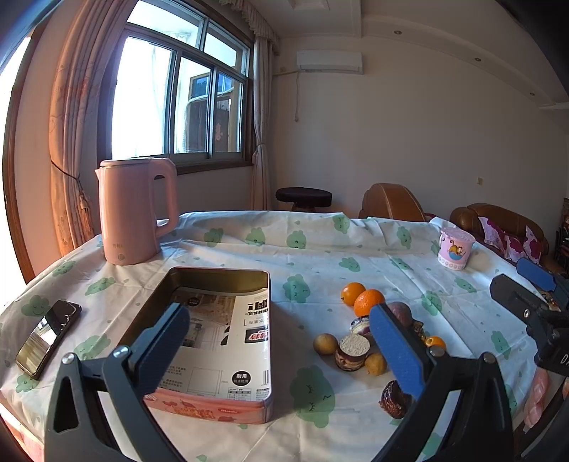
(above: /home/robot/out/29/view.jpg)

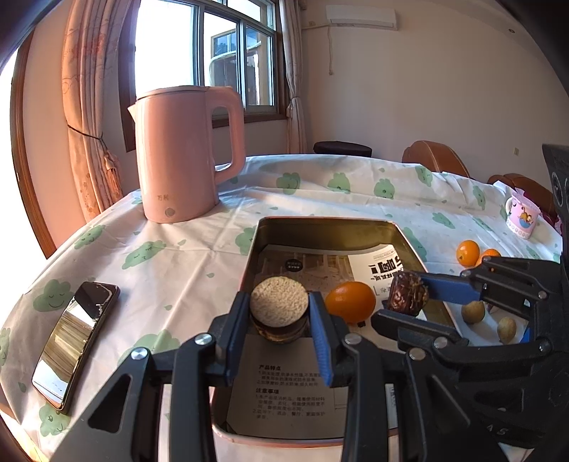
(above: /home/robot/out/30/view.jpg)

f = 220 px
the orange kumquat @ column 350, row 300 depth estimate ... 6 inches
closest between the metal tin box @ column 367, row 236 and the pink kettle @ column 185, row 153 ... the metal tin box
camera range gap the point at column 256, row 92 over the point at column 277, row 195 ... 53 inches
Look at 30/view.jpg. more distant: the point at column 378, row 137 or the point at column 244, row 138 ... the point at column 378, row 137
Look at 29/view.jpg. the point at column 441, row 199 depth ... 82 inches
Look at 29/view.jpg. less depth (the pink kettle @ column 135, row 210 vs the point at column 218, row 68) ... the pink kettle @ column 135, row 210
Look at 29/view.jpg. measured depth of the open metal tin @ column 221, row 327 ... 10 inches
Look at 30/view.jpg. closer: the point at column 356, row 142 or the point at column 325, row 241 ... the point at column 325, row 241
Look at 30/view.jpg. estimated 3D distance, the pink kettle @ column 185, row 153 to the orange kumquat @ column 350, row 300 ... 11 inches
